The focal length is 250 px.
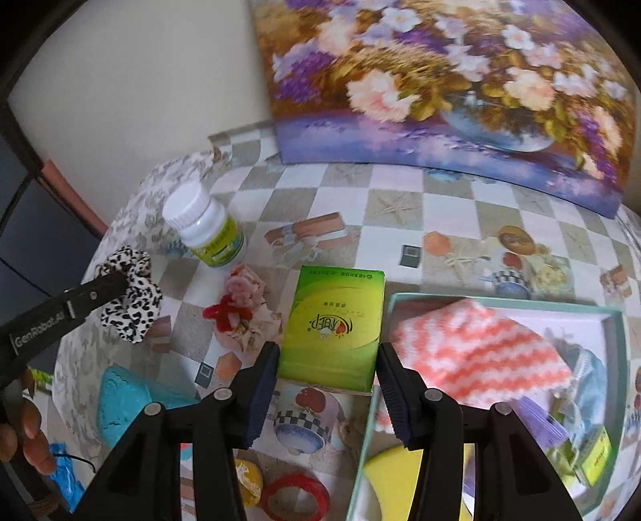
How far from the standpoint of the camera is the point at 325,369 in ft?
0.350

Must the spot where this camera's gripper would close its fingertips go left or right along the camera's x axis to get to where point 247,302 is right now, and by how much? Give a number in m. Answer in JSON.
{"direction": "left", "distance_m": 0.069}

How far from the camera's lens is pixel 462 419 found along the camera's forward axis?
0.193ft

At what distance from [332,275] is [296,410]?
0.134 m

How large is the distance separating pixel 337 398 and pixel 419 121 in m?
0.320

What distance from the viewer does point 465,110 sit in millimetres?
207

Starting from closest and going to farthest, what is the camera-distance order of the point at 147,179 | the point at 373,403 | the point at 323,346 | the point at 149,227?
the point at 323,346, the point at 373,403, the point at 149,227, the point at 147,179

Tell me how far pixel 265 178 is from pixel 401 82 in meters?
0.239

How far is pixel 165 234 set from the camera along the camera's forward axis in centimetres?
34.2

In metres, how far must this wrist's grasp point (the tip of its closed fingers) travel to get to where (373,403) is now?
0.065

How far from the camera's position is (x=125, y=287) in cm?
13.6

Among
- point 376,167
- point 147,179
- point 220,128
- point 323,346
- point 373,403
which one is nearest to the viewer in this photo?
point 323,346

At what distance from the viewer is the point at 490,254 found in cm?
21.4

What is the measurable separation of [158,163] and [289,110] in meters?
0.508

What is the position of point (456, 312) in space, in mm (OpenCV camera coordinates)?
(87, 20, 146)

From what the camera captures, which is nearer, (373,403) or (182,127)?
(373,403)

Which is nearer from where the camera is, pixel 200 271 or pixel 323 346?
pixel 323 346

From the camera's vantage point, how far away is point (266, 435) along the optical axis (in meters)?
0.184

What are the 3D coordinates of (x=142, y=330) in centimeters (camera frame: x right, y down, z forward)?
(-13.5, 3.5, 14.2)

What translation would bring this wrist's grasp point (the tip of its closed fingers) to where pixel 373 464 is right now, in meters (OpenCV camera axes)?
(0.032, 0.089, 0.005)

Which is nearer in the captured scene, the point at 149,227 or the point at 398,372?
the point at 398,372

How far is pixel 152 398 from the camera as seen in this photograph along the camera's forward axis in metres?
0.141

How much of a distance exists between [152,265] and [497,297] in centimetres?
45.5

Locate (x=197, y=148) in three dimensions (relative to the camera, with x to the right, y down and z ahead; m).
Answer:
(-0.304, -0.319, 0.466)

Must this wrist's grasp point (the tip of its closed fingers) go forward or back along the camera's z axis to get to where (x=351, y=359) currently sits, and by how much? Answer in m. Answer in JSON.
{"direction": "back", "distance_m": 0.022}

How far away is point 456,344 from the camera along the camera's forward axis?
14.2cm

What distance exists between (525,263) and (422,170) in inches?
7.00
